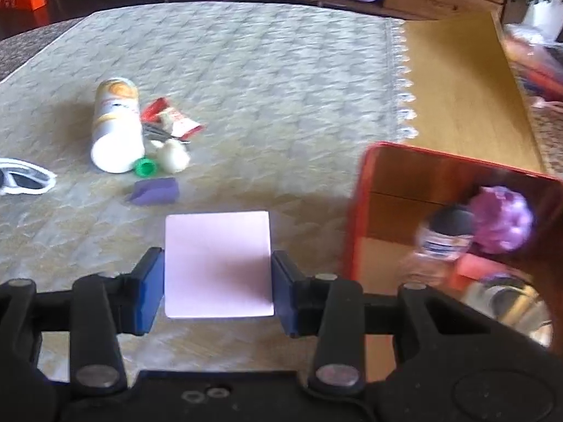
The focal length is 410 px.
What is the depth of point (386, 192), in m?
0.312
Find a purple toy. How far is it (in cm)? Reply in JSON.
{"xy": [503, 218], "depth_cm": 23.4}
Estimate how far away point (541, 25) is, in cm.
119.4
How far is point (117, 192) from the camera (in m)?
0.348
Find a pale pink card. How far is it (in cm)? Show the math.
Location: (217, 258)
Edges: (215, 213), (219, 317)
Size in the image = sqrt((219 - 215)**2 + (317 - 213)**2) = 104 px
Physical size ~ 3.7 cm
Depth = focal length * physical size / size in the image = 410 * 3.7 / 104 = 14.6 cm
